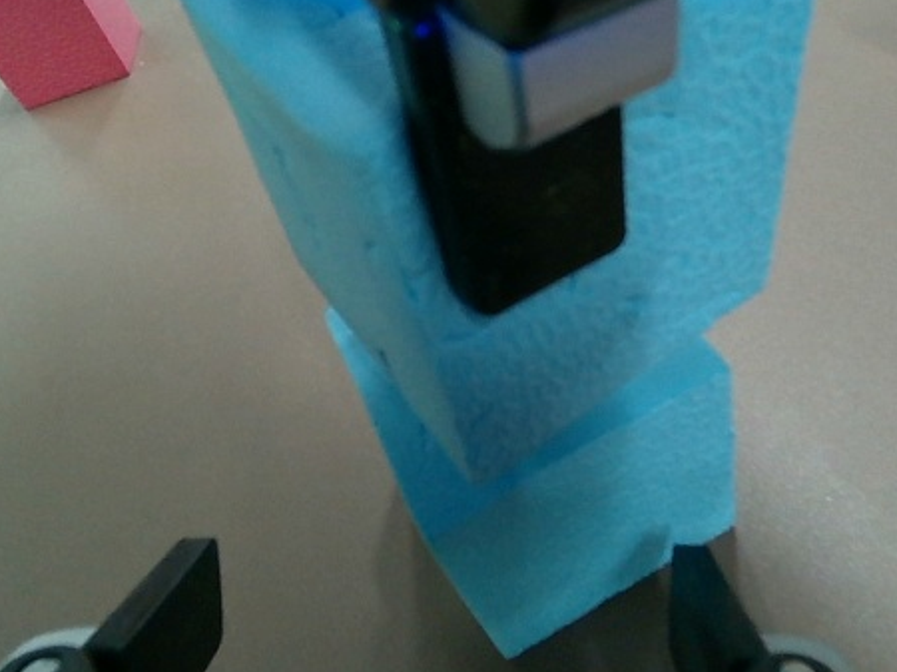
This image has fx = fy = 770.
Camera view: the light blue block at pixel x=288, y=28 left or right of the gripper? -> left
